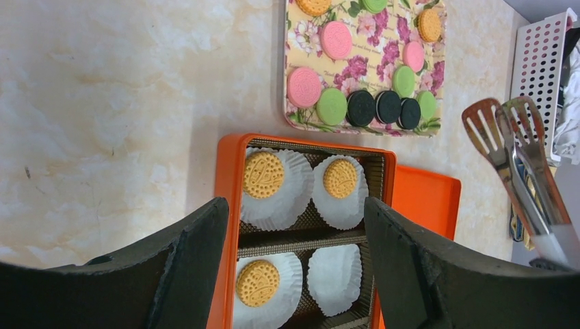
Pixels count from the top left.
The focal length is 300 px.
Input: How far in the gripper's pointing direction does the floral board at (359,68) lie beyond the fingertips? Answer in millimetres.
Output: 260
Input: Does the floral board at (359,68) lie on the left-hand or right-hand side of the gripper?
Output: right
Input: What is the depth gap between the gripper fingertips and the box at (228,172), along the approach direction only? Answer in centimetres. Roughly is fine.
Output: 8
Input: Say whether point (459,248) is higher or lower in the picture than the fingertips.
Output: lower
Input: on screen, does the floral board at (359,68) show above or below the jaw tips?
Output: above
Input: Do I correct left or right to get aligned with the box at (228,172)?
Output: left
